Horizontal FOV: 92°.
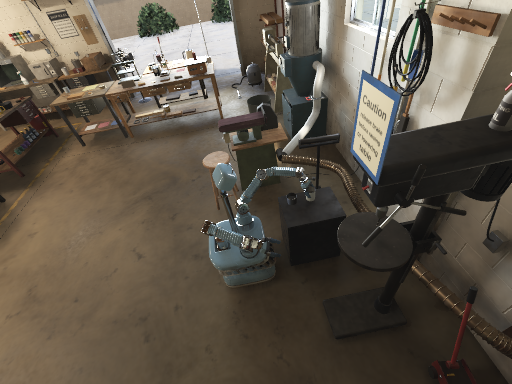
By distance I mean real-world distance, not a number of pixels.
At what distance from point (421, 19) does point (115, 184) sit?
400.8 cm

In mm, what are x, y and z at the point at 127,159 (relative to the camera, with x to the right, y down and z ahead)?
(-2225, -563, 4303)

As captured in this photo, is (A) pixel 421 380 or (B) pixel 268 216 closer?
(A) pixel 421 380

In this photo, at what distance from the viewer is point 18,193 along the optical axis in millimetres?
4003

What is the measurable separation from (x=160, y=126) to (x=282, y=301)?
4.286 metres

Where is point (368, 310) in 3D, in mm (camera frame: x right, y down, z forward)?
(896, 944, 1980)

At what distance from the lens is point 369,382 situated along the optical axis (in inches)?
67.15

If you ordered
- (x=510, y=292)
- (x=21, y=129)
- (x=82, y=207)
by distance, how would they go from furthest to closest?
(x=21, y=129) → (x=82, y=207) → (x=510, y=292)

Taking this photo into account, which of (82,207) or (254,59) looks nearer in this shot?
(82,207)

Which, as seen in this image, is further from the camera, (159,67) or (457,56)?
(159,67)

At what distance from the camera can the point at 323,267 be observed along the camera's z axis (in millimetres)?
2361

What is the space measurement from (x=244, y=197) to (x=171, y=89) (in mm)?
3202

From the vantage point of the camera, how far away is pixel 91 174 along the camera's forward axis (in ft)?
13.496

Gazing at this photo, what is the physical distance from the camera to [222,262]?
2028mm

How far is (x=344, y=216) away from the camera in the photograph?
2021 mm

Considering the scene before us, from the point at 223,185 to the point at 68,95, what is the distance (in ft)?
15.095

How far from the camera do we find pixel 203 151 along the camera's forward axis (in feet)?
13.620

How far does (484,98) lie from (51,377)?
11.409 ft

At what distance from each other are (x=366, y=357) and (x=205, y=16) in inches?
662.75

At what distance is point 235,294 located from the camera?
2.288 meters

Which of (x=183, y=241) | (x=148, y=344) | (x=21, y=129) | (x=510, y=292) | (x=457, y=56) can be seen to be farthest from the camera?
(x=21, y=129)

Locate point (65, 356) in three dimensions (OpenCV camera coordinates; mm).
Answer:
(-1610, 1391, 2101)

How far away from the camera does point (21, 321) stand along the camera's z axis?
2387 mm
